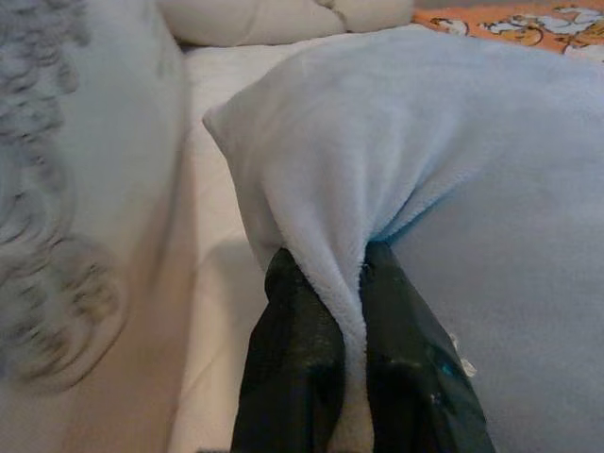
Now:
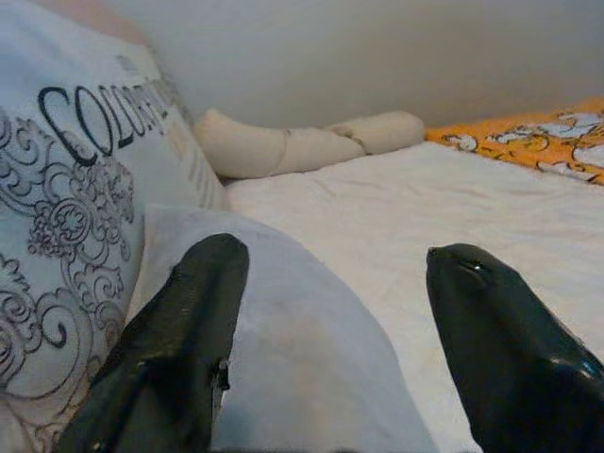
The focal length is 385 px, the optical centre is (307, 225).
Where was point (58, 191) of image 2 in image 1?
out of view
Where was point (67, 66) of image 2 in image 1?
out of view
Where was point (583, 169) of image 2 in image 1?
hidden
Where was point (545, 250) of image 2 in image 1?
hidden
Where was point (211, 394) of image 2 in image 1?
on the gripper
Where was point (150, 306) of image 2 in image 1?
on the gripper
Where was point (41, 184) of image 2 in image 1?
out of view
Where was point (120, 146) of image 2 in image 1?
out of view
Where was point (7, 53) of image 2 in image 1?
out of view
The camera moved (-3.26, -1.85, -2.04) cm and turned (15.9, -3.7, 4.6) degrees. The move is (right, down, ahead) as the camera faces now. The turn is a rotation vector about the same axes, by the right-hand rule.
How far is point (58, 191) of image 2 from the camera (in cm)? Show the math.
Match in image 1: out of view, so can't triangulate
Depth by eye ≈ 19.1 cm
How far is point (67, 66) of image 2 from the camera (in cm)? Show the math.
Match in image 1: out of view, so can't triangulate
Depth by eye ≈ 26.1 cm
